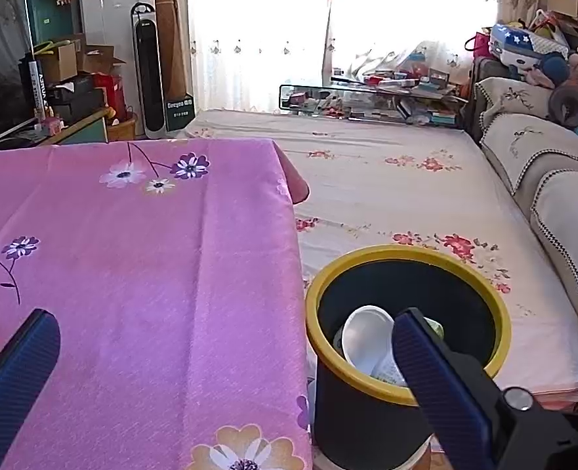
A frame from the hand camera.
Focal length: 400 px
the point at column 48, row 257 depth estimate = 38.9 centimeters
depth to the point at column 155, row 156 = 59.2 centimeters
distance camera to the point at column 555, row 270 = 122.2 centimeters
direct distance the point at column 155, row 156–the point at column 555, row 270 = 136.0 centimeters
